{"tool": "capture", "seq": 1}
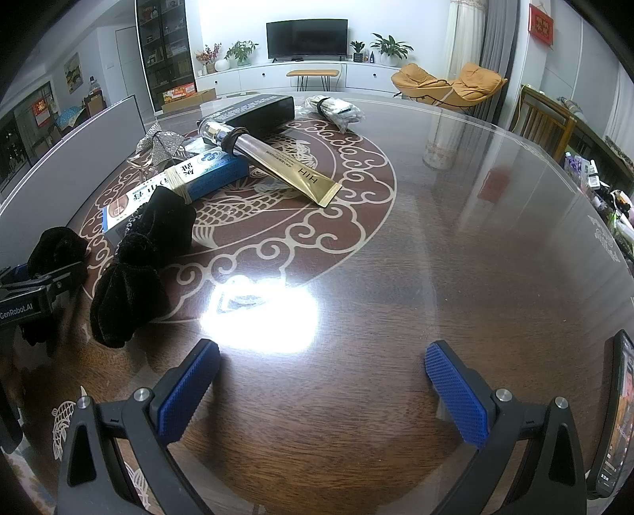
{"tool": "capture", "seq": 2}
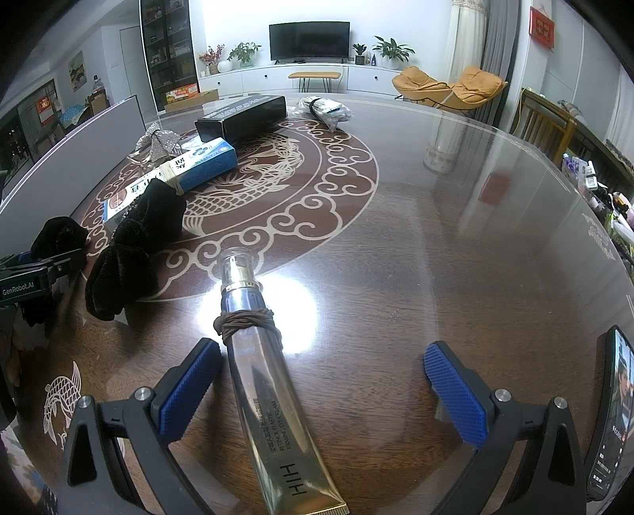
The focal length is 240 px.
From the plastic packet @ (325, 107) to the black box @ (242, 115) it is 0.10 meters.
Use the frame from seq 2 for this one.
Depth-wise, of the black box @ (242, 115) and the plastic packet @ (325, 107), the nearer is the black box.
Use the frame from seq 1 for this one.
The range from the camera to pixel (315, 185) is 0.16 meters.
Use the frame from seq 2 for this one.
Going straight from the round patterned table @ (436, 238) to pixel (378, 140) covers 0.16 meters.
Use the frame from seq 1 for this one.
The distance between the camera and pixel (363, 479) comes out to 0.07 meters.
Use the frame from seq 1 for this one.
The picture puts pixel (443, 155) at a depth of 0.22 meters.
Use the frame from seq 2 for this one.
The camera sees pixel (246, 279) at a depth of 0.12 meters.
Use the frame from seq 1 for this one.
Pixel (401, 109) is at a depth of 0.32 meters.
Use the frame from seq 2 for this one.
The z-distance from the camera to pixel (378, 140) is 0.23 meters.
